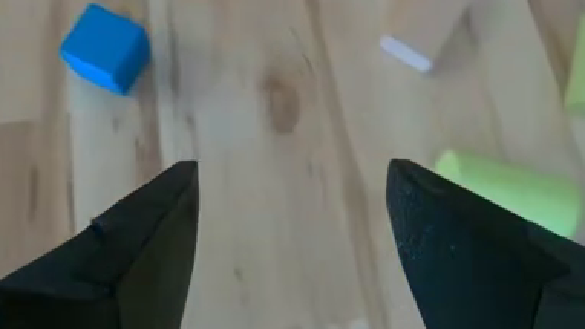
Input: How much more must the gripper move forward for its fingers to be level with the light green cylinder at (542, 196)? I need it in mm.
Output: Still 108mm.
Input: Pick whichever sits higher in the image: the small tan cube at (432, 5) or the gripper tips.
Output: The small tan cube at (432, 5) is higher in the image.
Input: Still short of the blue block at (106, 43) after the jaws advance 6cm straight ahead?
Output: yes
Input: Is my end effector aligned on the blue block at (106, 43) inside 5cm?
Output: no
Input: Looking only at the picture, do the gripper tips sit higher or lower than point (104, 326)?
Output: The gripper tips are higher in the picture.
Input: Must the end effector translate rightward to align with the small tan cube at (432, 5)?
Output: yes
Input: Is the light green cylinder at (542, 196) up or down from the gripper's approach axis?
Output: Move the gripper down.
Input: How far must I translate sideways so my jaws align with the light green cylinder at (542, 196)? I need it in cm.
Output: 12.6cm right.
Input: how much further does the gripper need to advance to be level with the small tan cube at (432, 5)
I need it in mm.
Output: About 178mm.
